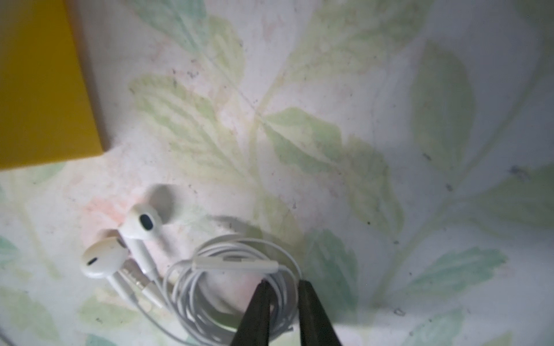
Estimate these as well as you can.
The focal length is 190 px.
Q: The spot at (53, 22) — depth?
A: 7 cm
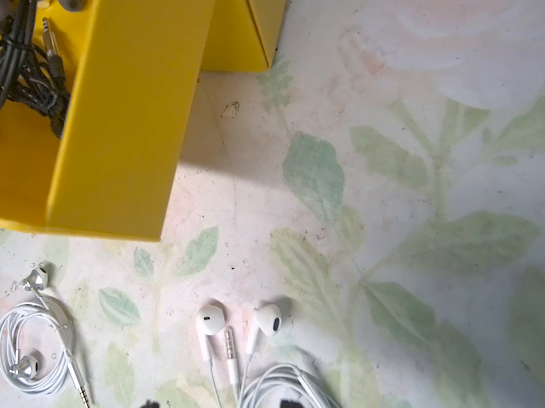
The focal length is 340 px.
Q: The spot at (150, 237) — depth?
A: 12 cm
